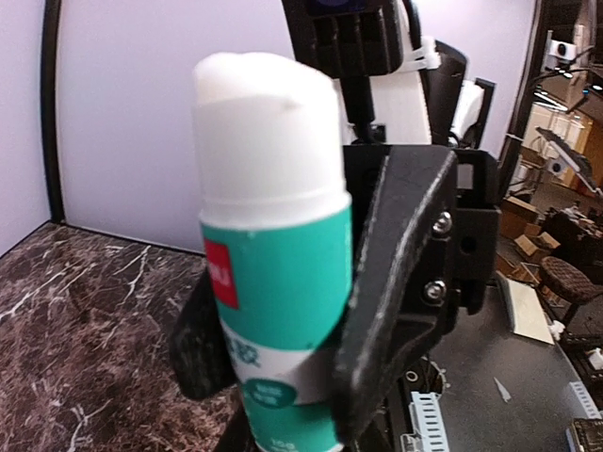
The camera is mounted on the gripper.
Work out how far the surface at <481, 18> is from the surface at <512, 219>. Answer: I get 312.9 cm.
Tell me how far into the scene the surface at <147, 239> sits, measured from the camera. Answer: I'd say 71.1 cm.
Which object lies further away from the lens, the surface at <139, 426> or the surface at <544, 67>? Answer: The surface at <544, 67>, I'd say.
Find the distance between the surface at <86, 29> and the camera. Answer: Somewhere near 50.1 cm.
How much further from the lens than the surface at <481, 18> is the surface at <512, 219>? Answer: 242.8 cm behind.
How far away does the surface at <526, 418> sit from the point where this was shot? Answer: Looks like 35.7 cm.
